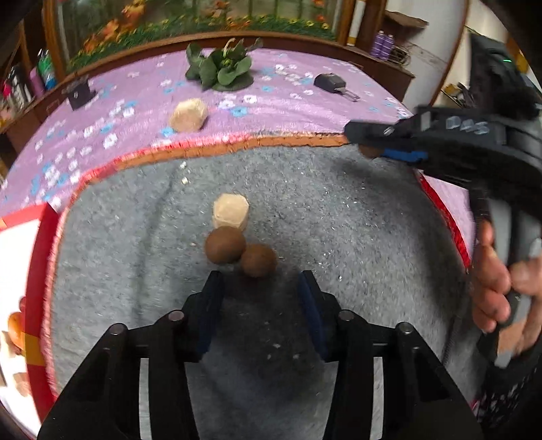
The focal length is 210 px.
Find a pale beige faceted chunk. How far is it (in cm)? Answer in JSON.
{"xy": [231, 212], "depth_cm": 13.1}
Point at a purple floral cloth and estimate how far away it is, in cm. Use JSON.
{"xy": [135, 112], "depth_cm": 23.8}
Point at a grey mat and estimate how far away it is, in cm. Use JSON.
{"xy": [338, 210], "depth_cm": 16.4}
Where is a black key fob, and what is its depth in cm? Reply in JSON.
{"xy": [333, 85], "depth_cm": 29.2}
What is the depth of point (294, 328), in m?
0.114
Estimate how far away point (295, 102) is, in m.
0.258
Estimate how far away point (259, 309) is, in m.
0.119
